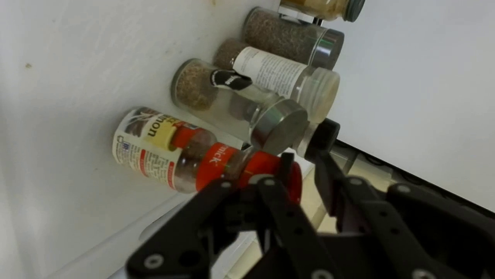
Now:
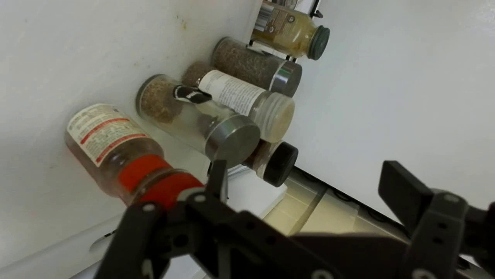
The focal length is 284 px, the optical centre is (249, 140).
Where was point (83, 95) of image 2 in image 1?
[119, 92]
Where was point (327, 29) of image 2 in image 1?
out of view
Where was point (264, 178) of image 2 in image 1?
[305, 157]
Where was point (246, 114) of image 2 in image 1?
[289, 94]
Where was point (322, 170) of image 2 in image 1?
[353, 136]
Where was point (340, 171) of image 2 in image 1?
[373, 136]
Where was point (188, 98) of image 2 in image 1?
[227, 85]
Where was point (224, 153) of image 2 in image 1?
[271, 143]
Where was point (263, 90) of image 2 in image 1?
[304, 66]
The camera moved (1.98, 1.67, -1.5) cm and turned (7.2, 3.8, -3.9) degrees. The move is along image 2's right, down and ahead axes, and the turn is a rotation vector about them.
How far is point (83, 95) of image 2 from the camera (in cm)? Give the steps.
Same point in image 1: (119, 92)
Lens distortion: small
Corrected for the turn = (119, 92) rotated by (-7.2, -3.8, 3.9) degrees = (100, 118)
Shift in y = 118 - 95 = 23 px
Pixels from centre = 118 - 140 = -22 px
Depth = (focal length × move down - pixels from centre × move ahead) / shift = (284 × 1.67 - (-22) × (-1.5)) / 23 = (474.28 - 33) / 23 = 441.28 / 23 = 19.2 cm
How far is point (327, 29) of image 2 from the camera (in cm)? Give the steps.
Same point in image 1: out of view, so can't triangulate
Estimated depth ≈ 35.9 cm
